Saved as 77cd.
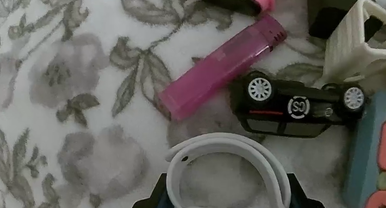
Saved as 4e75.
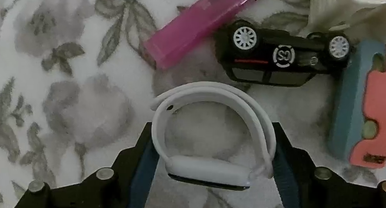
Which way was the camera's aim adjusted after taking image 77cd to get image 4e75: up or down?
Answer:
down
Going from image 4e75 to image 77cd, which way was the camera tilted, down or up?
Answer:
up
